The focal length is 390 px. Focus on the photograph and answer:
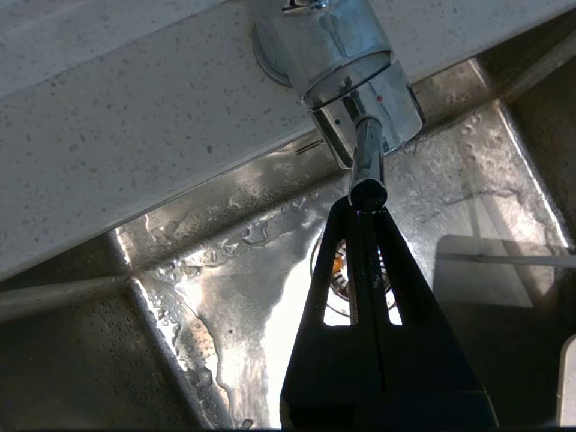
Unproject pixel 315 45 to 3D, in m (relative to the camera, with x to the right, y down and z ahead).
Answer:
(0.012, -0.068, 0.156)

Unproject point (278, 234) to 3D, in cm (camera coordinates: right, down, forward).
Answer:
(-0.8, 2.0, 44.3)

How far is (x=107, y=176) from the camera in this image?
0.236m

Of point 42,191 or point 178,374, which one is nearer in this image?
point 42,191

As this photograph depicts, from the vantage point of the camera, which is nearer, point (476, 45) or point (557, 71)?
point (476, 45)

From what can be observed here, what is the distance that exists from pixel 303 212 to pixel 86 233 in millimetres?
248

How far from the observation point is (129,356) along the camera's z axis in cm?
42.0

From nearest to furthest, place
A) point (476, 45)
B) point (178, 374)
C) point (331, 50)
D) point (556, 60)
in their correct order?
1. point (331, 50)
2. point (476, 45)
3. point (556, 60)
4. point (178, 374)

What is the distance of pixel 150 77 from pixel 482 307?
1.354ft

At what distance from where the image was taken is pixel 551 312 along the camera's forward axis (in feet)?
1.419

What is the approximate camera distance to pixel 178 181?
0.235m

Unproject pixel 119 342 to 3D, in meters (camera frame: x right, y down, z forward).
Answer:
(-0.170, 0.129, 0.414)

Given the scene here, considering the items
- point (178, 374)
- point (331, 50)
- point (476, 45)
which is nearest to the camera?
point (331, 50)

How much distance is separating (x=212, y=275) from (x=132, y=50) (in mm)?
264

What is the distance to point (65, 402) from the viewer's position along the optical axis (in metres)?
0.324

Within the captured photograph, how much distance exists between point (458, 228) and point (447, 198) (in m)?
0.038

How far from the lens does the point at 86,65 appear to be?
0.773ft

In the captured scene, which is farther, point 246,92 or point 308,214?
point 308,214

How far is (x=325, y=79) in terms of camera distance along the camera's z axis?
158mm

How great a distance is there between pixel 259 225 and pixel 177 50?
236mm

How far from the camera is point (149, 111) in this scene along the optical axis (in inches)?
9.26

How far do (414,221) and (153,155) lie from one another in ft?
1.007

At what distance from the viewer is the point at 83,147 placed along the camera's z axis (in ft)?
0.776
